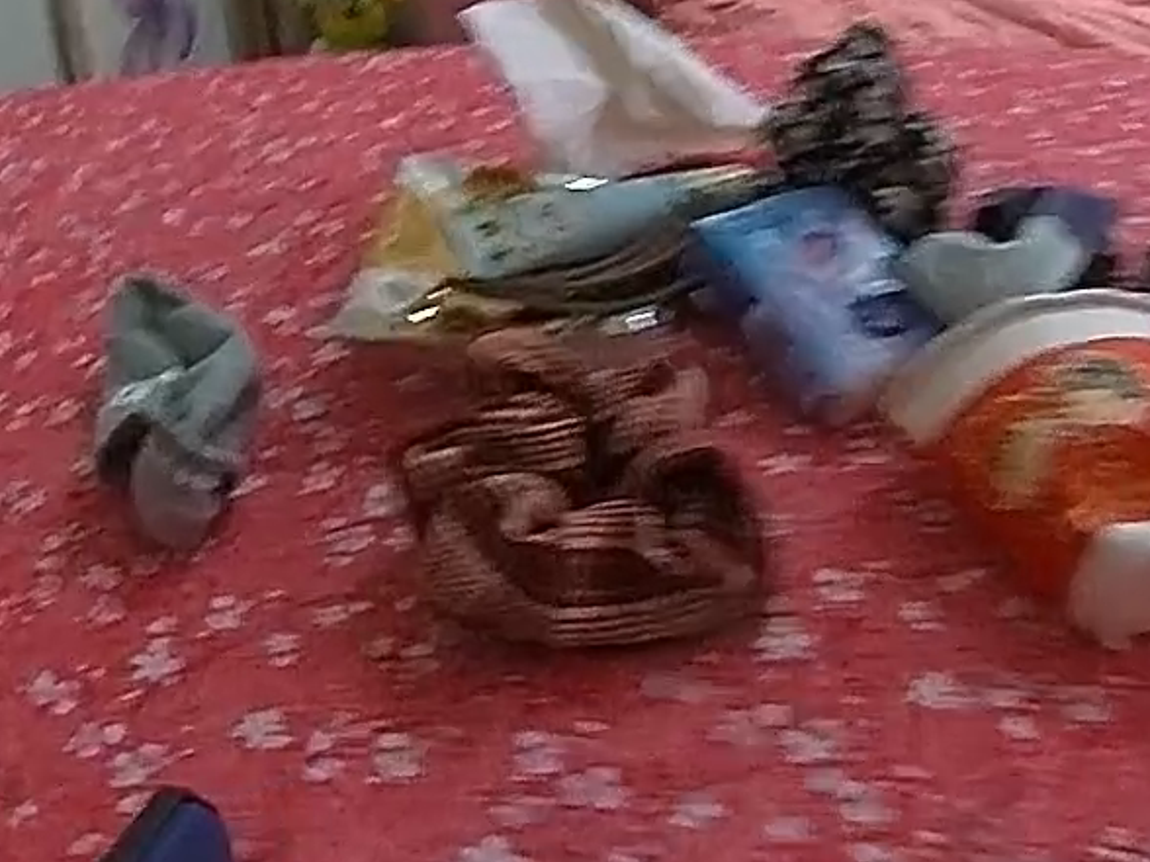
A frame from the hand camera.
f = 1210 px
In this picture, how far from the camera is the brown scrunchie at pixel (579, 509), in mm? Its depth is about 265 mm.
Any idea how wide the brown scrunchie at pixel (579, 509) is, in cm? 7.9 cm
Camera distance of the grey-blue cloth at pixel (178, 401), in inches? The grey-blue cloth at pixel (178, 401) sits about 11.6 in away.
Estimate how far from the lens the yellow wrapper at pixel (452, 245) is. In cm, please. Estimated at 37.9 cm.
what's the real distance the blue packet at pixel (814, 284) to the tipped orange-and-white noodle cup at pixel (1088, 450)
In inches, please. Somewhere around 4.4 in.
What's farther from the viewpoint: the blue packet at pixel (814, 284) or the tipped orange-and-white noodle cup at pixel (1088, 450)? The blue packet, it's more distant.
